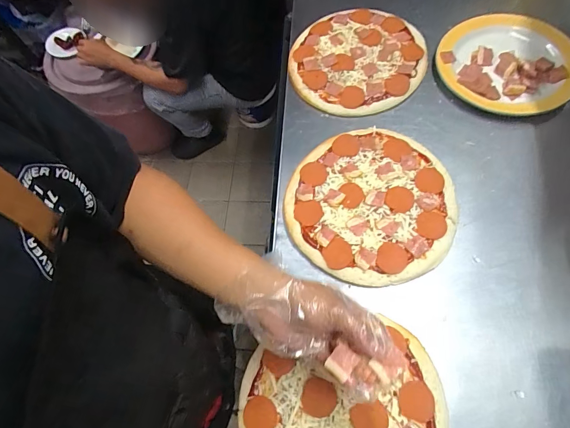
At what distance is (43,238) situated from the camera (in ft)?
0.739

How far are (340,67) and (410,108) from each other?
0.153 metres

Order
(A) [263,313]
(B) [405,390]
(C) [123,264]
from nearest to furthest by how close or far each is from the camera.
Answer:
(C) [123,264], (A) [263,313], (B) [405,390]

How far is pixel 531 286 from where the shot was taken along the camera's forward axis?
50.8 cm

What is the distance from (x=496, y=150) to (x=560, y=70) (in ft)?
0.713

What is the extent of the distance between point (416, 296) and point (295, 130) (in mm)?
361

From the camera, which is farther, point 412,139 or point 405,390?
point 412,139

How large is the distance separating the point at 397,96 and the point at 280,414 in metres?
0.562

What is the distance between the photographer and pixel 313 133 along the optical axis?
668 mm

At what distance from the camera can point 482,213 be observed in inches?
22.55

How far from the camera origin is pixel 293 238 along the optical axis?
1.826ft

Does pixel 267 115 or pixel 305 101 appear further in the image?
pixel 267 115

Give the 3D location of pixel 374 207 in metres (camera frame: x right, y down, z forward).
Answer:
(0.139, -0.011, 0.553)

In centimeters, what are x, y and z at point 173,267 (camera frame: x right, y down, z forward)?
(-11.9, 5.7, 37.7)

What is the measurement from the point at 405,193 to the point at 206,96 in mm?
1040

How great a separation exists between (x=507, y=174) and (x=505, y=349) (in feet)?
0.937

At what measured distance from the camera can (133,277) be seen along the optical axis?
32.6cm

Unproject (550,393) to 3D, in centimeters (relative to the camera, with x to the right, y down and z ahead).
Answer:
(33.9, 23.0, 45.1)

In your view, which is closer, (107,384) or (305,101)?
(107,384)

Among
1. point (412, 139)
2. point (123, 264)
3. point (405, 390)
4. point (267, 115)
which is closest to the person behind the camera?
point (123, 264)

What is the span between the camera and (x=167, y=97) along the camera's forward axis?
1327mm

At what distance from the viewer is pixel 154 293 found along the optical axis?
1.167ft

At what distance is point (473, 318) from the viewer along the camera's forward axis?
0.493 m
